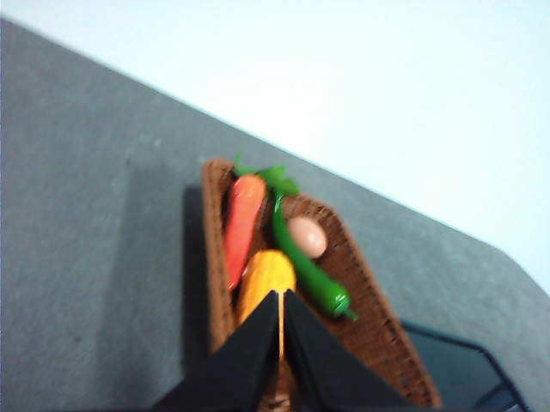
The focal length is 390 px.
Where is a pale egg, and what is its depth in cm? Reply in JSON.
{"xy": [307, 236], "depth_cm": 46.5}
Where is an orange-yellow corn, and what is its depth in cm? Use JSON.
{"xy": [265, 281], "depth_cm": 32.7}
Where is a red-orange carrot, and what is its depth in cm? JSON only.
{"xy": [241, 223], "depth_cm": 39.9}
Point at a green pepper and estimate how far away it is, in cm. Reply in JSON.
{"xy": [305, 267], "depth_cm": 42.3}
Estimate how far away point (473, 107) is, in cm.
86.1
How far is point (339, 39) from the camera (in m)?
0.72
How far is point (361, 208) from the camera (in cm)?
80.1
